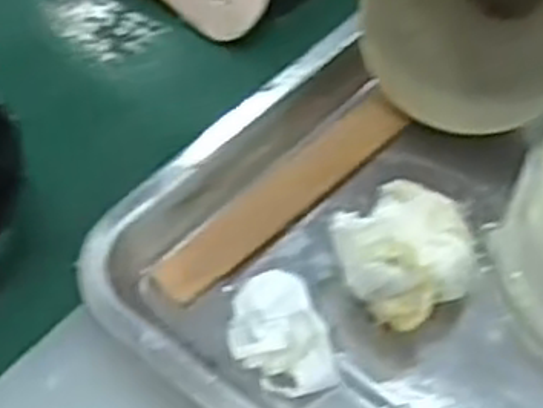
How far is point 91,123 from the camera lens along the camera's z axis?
1.878 feet

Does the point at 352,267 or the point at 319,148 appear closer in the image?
the point at 352,267

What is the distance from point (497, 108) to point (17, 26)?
31.0 centimetres

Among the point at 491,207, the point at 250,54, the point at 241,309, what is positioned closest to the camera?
the point at 241,309

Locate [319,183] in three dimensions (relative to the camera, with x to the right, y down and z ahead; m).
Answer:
(0.021, -0.009, 0.461)

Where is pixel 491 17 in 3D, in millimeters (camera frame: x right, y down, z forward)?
(104, -88, 500)

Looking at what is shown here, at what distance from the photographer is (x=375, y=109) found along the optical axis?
47.3 cm

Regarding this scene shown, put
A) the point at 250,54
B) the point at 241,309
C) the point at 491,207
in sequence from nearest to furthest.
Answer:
1. the point at 241,309
2. the point at 491,207
3. the point at 250,54

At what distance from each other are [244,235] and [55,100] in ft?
0.65

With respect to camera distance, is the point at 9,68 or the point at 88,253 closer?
the point at 88,253

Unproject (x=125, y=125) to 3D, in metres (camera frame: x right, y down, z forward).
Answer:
(-0.081, -0.044, 0.569)

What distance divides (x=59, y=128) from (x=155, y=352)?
0.23m

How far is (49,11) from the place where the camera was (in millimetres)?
630

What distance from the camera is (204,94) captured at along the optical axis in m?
0.57

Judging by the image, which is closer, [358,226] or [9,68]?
[358,226]

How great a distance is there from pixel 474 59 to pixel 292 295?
16.4 cm

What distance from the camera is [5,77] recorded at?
602 millimetres

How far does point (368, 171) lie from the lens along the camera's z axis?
0.47 meters

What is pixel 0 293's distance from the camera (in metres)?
0.49

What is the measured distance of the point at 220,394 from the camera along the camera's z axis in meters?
0.38

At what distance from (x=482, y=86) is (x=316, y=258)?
0.387 feet

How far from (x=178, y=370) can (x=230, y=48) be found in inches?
10.31

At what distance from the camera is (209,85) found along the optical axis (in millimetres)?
578
